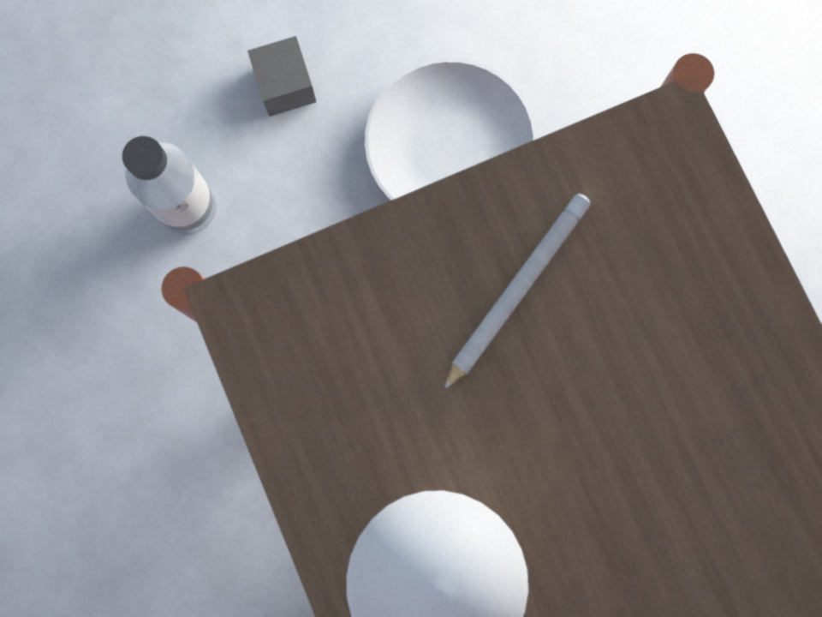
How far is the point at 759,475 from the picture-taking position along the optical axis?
0.392 m

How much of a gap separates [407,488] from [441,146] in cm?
50.4

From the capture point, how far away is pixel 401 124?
0.844m

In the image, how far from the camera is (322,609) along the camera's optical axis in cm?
38.4

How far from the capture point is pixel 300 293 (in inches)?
15.93

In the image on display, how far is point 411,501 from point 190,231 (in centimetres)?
53.6

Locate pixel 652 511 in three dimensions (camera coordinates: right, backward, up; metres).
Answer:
(0.099, -0.390, -0.083)

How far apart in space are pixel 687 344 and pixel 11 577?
0.628m

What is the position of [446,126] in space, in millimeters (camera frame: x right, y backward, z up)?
(32, -848, 161)

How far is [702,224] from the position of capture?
40.9 cm

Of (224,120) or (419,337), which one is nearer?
(419,337)

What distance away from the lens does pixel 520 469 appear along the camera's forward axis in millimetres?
393

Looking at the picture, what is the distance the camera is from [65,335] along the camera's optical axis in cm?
82.3

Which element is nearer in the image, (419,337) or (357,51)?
(419,337)

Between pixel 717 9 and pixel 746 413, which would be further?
pixel 717 9

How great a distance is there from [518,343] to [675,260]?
0.076m

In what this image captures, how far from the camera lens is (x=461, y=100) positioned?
0.849 meters
